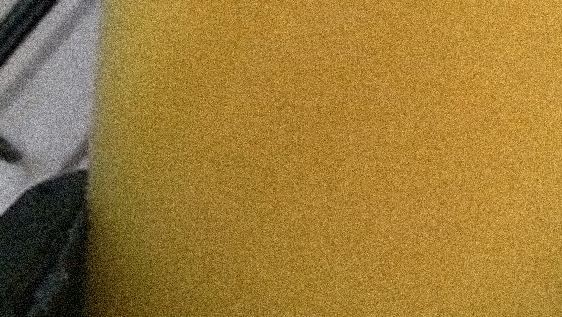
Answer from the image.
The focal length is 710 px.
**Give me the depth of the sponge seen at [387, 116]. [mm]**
82

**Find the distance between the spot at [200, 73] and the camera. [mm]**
84

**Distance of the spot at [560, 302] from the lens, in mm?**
79

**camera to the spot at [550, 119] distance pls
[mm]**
81

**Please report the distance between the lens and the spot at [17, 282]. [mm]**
71

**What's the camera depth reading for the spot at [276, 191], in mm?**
82

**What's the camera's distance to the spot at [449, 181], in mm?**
81

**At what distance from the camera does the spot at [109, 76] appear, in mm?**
86

